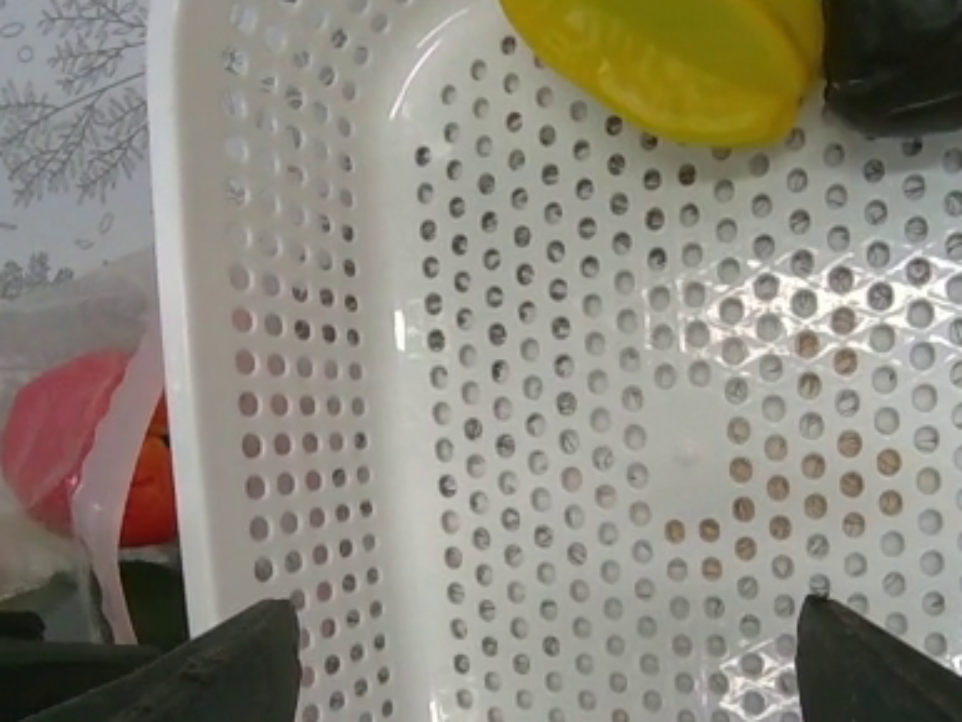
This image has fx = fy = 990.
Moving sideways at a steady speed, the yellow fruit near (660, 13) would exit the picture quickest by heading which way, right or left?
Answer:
right
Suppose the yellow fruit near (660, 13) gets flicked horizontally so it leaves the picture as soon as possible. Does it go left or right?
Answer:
right
